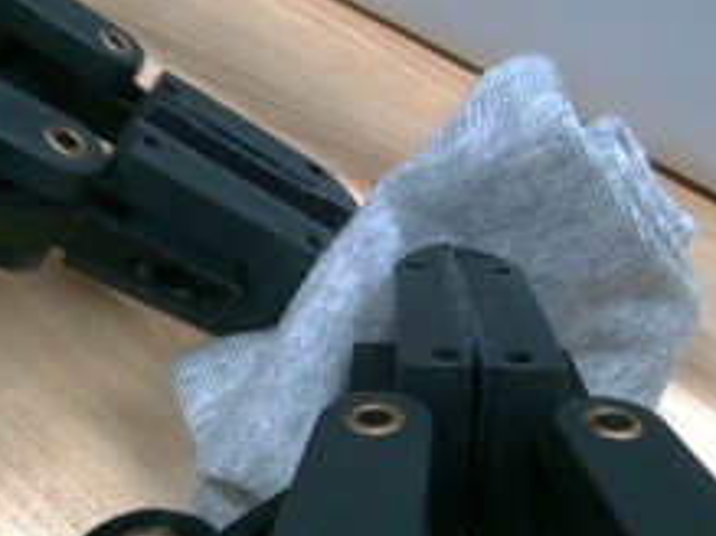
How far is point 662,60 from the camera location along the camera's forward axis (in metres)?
0.134

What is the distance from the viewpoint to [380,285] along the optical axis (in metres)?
0.093

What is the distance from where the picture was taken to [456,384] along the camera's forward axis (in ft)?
0.240

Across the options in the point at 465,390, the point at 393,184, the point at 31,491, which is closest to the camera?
the point at 465,390

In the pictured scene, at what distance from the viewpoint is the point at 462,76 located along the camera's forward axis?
0.566ft

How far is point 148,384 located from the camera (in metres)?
0.128

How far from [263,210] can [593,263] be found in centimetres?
4.7

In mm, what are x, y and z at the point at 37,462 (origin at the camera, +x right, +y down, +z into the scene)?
(-54, 33, 120)

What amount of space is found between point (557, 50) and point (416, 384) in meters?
0.103

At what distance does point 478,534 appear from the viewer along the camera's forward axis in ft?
0.255

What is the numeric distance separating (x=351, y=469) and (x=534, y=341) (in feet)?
0.089

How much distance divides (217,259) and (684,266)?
65 mm

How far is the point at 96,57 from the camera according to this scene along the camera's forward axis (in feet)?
0.359

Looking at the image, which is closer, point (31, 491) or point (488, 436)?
point (488, 436)

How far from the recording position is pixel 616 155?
0.088 meters

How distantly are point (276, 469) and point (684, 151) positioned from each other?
111 millimetres

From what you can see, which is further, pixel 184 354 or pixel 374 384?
pixel 184 354

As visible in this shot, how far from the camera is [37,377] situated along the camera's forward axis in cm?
12.9

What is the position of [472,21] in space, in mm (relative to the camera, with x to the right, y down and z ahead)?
(26, -55, 160)

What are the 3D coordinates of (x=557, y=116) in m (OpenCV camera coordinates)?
(0.024, -0.018, 0.086)

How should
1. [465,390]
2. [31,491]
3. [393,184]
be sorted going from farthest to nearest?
[31,491]
[393,184]
[465,390]

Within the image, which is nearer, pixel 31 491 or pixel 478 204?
pixel 478 204

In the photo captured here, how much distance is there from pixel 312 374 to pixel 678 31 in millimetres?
95
